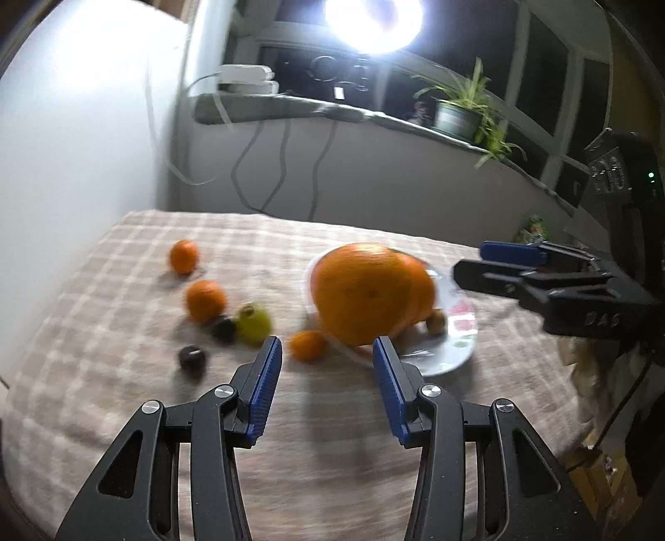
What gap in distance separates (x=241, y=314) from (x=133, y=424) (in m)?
0.146

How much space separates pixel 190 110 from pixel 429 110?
46.76 inches

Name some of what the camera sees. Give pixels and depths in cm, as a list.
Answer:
- dark grape (225, 329): 19.6 cm
- green grape (254, 323): 19.7 cm
- checked tablecloth (125, 333): 17.4 cm

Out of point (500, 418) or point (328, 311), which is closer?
point (500, 418)

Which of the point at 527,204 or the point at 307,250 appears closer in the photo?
the point at 307,250

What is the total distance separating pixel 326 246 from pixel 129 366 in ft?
0.908

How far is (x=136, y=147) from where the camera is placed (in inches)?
13.19

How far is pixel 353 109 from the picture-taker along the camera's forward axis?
1.692 feet

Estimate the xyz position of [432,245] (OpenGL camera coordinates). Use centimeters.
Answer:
(18.7, 5.6, -42.7)

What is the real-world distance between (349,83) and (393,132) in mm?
205

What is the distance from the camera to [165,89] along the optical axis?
35.4 centimetres

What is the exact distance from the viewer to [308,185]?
0.618m

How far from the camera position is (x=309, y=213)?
681 mm

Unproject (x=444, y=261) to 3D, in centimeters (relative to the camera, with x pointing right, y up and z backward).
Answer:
(18.9, 2.5, -38.5)

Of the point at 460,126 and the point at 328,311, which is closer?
the point at 328,311

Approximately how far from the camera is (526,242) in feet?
2.483

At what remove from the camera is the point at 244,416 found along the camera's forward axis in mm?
71

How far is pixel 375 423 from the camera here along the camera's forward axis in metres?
0.164
